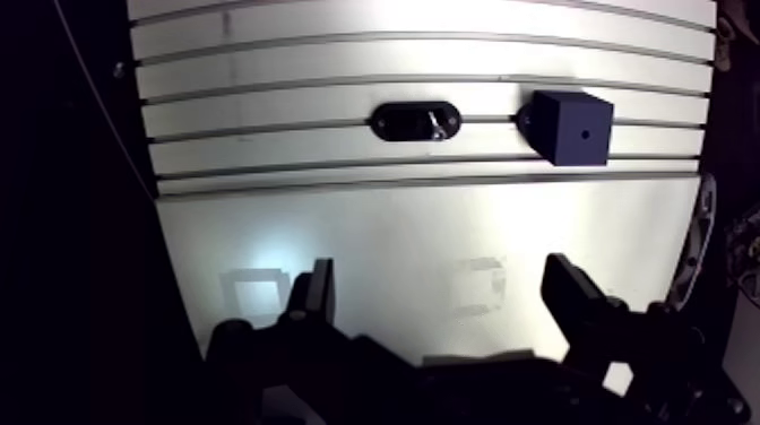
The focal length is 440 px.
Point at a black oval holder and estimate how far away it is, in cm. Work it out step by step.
Position in the image: (396, 120)
Edges: (366, 121), (461, 121)
Size in the image = 461 - 366 = 95 px
True size ≈ 11.0 cm
Distance = focal length · true size / size in the image = 440 · 11.0 / 95 = 50.9 cm
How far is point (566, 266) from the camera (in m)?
0.150
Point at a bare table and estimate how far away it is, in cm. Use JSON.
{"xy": [338, 226], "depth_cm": 54.3}
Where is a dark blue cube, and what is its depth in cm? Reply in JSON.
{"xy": [575, 128], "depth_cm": 43.3}
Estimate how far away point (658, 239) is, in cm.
57.1
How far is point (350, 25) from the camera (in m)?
0.446
